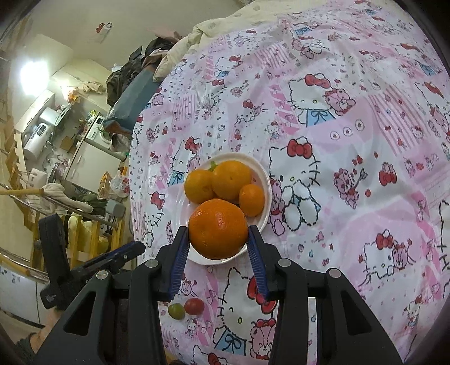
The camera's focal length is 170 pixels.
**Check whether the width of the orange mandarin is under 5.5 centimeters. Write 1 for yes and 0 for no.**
1

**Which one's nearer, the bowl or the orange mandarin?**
the orange mandarin

